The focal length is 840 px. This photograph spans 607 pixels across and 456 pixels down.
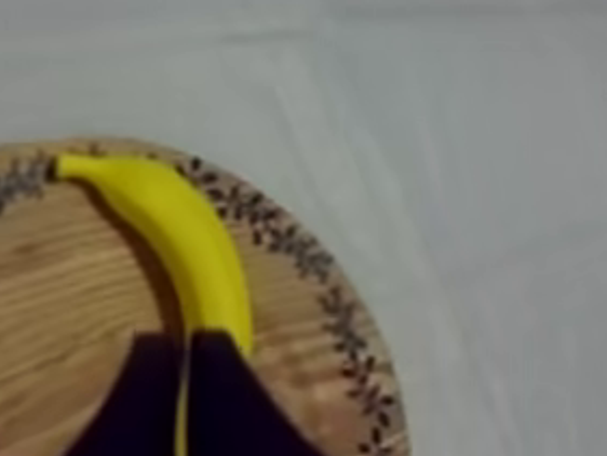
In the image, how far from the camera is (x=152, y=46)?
18.31 inches

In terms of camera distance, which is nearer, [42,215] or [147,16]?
[42,215]

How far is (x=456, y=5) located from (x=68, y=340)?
393mm

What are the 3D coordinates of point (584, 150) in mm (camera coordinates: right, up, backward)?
(222, 59, -628)

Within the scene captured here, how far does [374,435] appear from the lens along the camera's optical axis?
44.5cm

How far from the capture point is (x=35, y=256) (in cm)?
38.6

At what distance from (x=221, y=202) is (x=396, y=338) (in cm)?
13.0

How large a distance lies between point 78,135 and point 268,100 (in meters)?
0.122

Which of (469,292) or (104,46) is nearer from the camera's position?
(104,46)

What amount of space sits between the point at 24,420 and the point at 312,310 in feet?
0.536

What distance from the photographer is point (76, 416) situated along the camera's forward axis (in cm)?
37.8

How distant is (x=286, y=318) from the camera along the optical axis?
0.442 metres

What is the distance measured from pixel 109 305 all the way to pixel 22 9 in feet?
0.566

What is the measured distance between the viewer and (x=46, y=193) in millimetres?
394

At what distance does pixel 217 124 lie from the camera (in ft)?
1.535

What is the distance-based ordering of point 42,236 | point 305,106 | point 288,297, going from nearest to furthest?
point 42,236 < point 288,297 < point 305,106

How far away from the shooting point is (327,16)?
0.540 meters

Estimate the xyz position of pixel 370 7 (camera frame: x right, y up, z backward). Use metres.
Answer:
(0.049, 0.151, -0.564)

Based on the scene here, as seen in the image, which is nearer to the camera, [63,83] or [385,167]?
[63,83]

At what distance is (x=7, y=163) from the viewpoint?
0.386 metres

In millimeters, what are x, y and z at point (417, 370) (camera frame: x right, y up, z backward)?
(67, -82, -479)

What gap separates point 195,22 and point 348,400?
23.6cm

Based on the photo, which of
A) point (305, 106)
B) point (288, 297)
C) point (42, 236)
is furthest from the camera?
point (305, 106)
